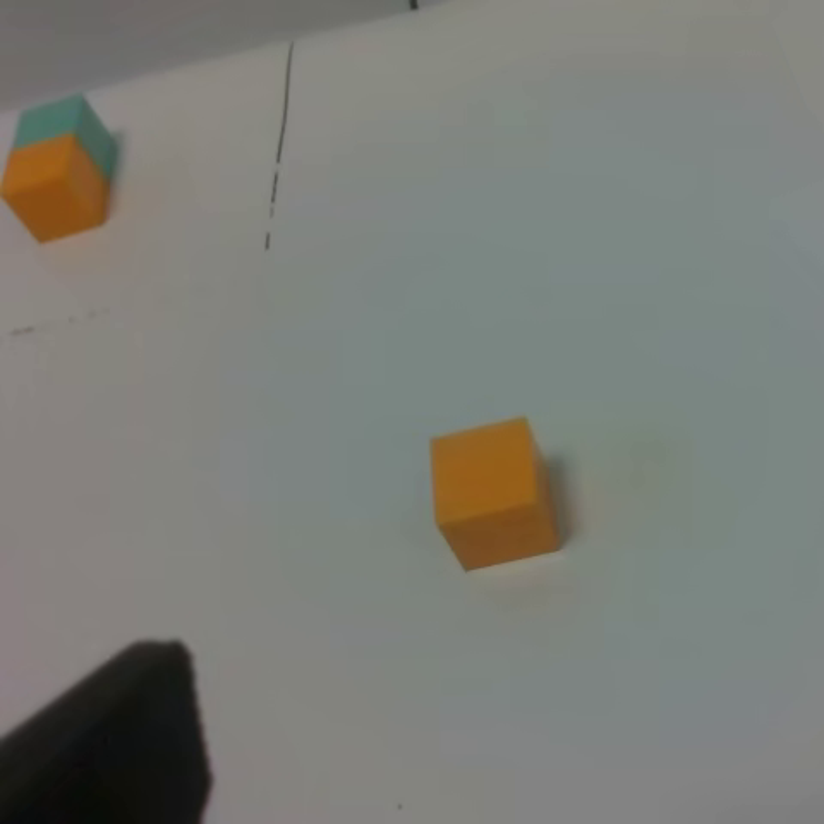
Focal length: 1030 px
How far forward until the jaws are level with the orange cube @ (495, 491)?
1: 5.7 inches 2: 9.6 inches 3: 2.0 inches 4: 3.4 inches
2
